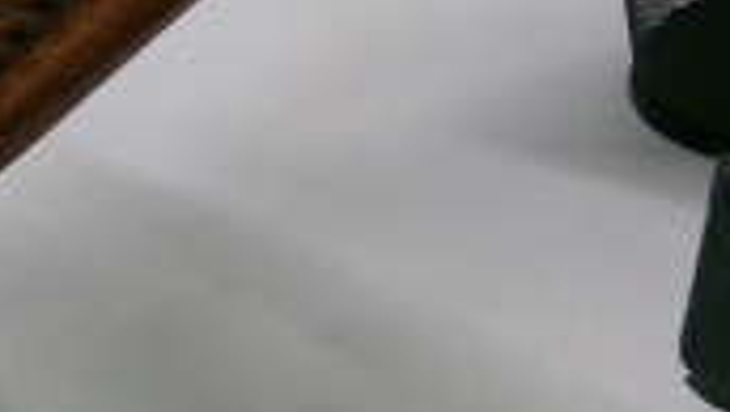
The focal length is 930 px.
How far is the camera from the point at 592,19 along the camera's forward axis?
12.71 inches

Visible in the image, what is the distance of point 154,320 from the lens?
0.852 feet

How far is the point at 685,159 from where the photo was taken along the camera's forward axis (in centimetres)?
26.0

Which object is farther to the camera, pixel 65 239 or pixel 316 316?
pixel 65 239

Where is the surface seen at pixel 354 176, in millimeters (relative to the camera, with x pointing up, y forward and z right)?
(9, 289, -4)

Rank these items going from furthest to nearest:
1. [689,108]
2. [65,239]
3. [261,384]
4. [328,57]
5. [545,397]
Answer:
[328,57], [65,239], [689,108], [261,384], [545,397]

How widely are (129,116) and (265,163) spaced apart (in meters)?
0.081

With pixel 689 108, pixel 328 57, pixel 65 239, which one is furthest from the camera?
pixel 328 57

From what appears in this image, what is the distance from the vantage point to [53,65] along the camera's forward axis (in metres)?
0.134

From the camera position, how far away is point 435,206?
0.884 ft

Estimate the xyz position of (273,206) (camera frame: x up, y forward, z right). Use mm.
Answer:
(0, 288, -29)

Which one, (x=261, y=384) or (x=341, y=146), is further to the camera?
(x=341, y=146)

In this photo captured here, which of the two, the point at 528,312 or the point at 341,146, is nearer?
the point at 528,312

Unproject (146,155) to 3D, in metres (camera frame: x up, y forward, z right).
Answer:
(0.018, 0.330, -0.080)

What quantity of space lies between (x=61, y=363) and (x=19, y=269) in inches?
2.13

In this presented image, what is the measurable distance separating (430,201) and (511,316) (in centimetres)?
5.0

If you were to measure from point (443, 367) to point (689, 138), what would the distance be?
0.093m

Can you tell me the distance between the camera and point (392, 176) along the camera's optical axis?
28.4cm

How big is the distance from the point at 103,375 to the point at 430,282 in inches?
3.58

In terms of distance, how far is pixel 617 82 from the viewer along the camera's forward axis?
29.2 centimetres

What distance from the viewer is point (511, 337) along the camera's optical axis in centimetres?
22.7

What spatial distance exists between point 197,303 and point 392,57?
125 mm

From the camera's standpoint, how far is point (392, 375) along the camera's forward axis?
0.226m
